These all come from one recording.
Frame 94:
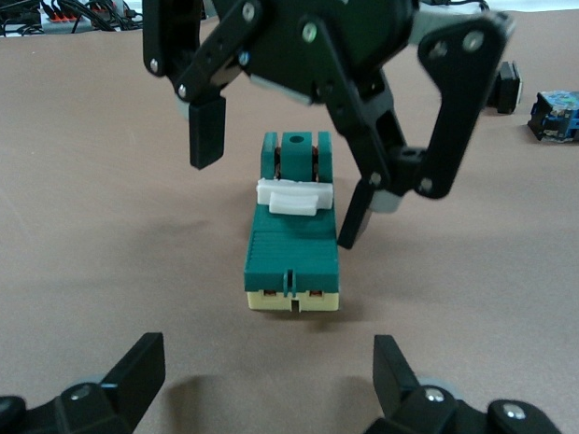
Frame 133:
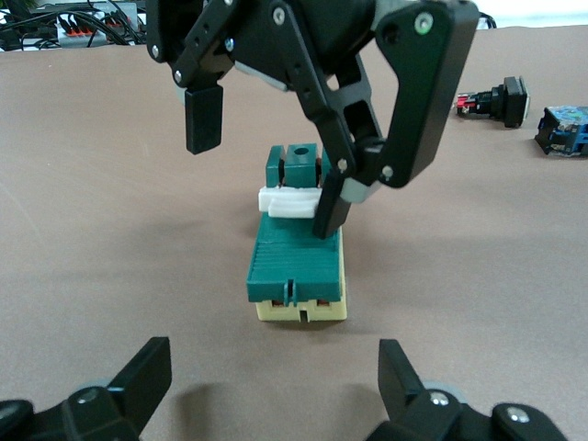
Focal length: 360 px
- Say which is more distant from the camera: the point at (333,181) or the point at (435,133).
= point at (333,181)
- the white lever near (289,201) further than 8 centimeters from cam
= Yes.
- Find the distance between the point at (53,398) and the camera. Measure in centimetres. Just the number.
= 15.3
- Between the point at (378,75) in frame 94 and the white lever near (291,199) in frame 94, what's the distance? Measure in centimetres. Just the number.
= 7.0
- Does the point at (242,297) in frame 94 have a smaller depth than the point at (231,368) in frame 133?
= No.
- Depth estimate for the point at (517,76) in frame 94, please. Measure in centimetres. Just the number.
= 32.8
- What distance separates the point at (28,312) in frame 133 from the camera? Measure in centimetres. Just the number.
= 19.0
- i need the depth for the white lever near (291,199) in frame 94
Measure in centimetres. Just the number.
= 17.8
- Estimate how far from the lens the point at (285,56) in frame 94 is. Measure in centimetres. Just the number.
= 13.9
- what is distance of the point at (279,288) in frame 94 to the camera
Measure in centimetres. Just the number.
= 16.7
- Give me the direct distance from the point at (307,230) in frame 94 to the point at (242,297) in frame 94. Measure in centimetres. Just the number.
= 4.9
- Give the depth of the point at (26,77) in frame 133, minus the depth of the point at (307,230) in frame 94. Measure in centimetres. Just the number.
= 35.7
